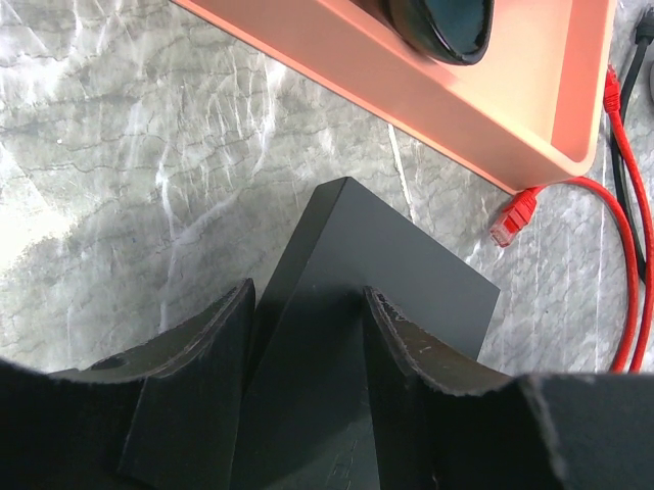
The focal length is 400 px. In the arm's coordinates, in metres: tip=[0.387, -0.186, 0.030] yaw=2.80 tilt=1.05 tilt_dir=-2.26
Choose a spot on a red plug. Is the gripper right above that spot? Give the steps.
Red plug: pixel (516, 214)
Spot straight below the gripper: (309, 295)
Gap right in the picture ≈ 0.120 m
Gap up in the picture ≈ 0.041 m
Picture right, in the arm's axes = (cos(yaw), sin(yaw)) = (cos(2.80), sin(2.80)) = (-0.942, 0.335)
Picture up, in the arm's axes = (-sin(yaw), cos(yaw)) = (-0.335, -0.942)
Move = gap right × picture right + gap up × picture up = 0.120 × (-0.942, 0.335) + 0.041 × (-0.335, -0.942) = (-0.127, 0.002) m
Goal = tip + move = (0.387, -0.186) + (-0.127, 0.002) = (0.260, -0.184) m
Length of the move = √((-0.127)² + 0.002²) = 0.127 m
Lined up (within 0.02 m)? 0.127 ≥ 0.02, so no
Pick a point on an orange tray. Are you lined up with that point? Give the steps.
Orange tray: pixel (494, 114)
Spot straight below the gripper: (309, 295)
Gap right in the picture ≈ 0.075 m
Gap up in the picture ≈ 0.078 m
Picture right, in the arm's axes = (cos(yaw), sin(yaw)) = (cos(2.80), sin(2.80)) = (-0.942, 0.335)
Picture up, in the arm's axes = (-sin(yaw), cos(yaw)) = (-0.335, -0.942)
Move = gap right × picture right + gap up × picture up = 0.075 × (-0.942, 0.335) + 0.078 × (-0.335, -0.942) = (-0.097, -0.048) m
Goal = tip + move = (0.387, -0.186) + (-0.097, -0.048) = (0.290, -0.234) m
Length of the move = √((-0.097)² + (-0.048)²) = 0.108 m
Lined up (within 0.02 m)? 0.108 ≥ 0.02, so no
